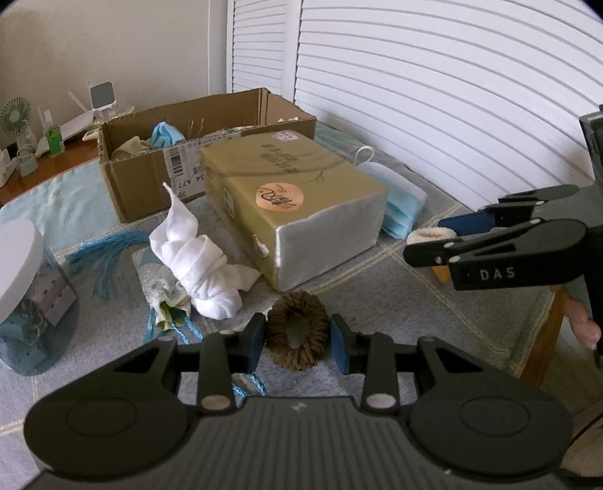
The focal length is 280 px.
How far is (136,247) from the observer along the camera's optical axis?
0.211 m

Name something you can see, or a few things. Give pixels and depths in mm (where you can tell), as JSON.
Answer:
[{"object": "open cardboard box", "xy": [151, 181], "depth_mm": 222}, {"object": "brown scrunchie", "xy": [298, 330]}, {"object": "gold tissue pack", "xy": [294, 204], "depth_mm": 167}, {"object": "twisted white cloth", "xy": [200, 264], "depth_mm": 147}, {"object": "patterned pouch", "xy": [164, 290], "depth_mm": 158}, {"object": "white-lidded jar", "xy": [26, 298]}]

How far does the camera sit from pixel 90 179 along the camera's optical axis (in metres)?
0.294

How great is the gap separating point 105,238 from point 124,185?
0.173 ft

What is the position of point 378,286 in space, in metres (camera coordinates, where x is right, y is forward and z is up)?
(0.059, 0.203, -0.024)

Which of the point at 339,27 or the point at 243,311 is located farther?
the point at 339,27

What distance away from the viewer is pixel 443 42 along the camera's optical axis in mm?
234

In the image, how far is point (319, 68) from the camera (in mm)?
428

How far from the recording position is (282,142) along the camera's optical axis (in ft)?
0.754

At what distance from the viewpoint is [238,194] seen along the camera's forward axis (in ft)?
0.590

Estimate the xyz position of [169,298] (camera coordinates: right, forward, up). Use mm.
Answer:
(-78, 156, -27)

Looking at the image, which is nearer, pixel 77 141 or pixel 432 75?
pixel 432 75

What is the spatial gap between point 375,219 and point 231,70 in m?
0.858

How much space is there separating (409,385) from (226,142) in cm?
23.2

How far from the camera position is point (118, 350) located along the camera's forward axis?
0.149m

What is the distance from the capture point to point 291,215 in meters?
0.160

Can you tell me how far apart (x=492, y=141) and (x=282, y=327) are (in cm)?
30.5

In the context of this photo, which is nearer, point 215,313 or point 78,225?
point 215,313
